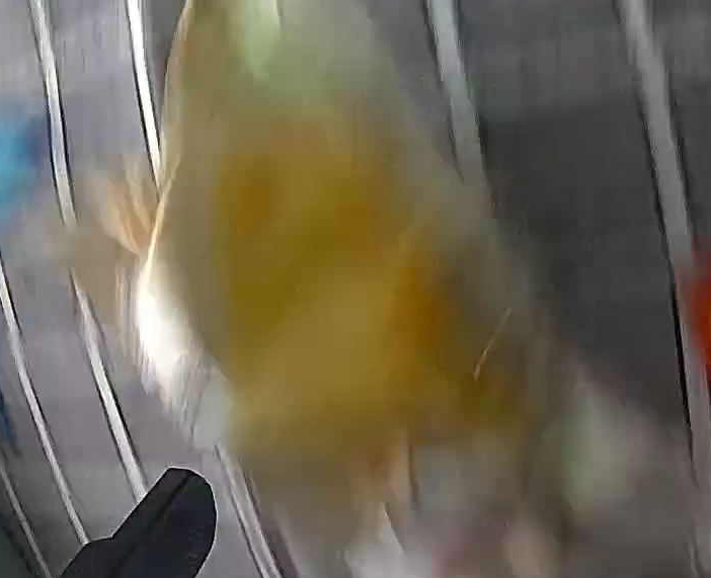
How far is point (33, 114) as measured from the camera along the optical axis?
0.203 metres

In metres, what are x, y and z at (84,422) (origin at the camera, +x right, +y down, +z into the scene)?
(-0.103, 0.049, 0.215)

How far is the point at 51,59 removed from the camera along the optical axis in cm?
19.6

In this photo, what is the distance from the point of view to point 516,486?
150 mm

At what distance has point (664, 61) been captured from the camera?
0.409ft

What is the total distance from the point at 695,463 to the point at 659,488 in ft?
0.038

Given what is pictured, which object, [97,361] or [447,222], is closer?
[447,222]

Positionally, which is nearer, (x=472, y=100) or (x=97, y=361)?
(x=472, y=100)

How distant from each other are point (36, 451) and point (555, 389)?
209 mm

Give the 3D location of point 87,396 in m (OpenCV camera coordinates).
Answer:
(-0.099, 0.038, 0.211)

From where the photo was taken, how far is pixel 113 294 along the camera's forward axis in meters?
0.198

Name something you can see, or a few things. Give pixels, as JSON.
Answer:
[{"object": "yellowish bag", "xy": [321, 232]}]

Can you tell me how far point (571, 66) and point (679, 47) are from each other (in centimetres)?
2.6

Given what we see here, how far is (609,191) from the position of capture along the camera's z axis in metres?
0.135

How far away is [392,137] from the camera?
15.1 cm

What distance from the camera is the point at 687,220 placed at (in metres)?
0.128

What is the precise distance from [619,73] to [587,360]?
0.070 metres
